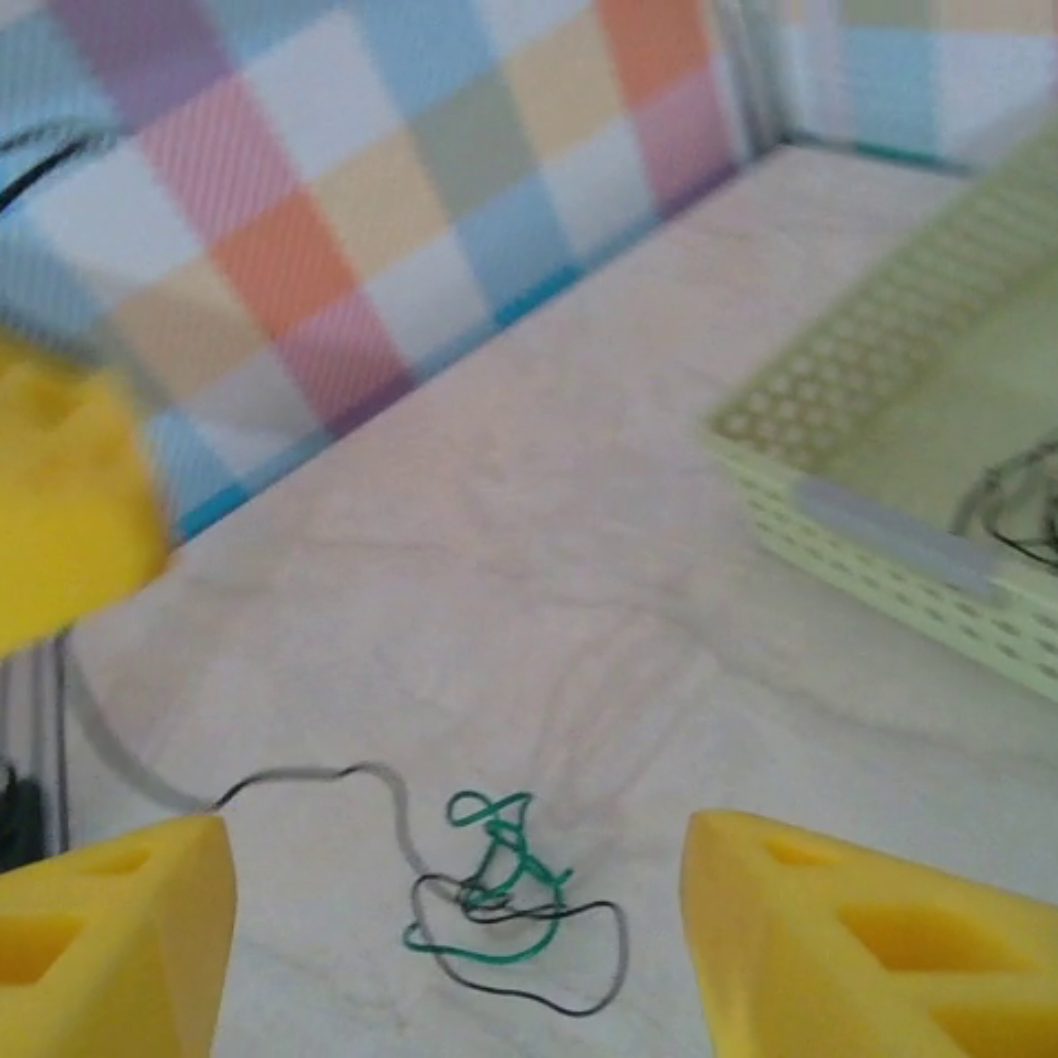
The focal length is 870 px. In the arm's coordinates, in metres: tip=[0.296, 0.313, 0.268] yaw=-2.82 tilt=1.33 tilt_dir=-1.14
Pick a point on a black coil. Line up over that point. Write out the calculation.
Black coil: pixel (1037, 519)
Going straight down, the gripper lands: below the picture
Gap right in the picture ≈ 0.173 m
Gap up in the picture ≈ 0.237 m
Picture right, in the arm's axes = (cos(yaw), sin(yaw)) = (cos(-2.82), sin(-2.82)) = (-0.949, -0.316)
Picture up, in the arm's axes = (-sin(yaw), cos(yaw)) = (0.316, -0.949)
Move = gap right × picture right + gap up × picture up = 0.173 × (-0.949, -0.316) + 0.237 × (0.316, -0.949) = (-0.089, -0.280) m
Goal = tip + move = (0.296, 0.313) + (-0.089, -0.280) = (0.207, 0.033) m
Length of the move = √((-0.089)² + (-0.280)²) = 0.294 m
Lined up before moving (within 0.02 m)? 0.294 ≥ 0.02, so no
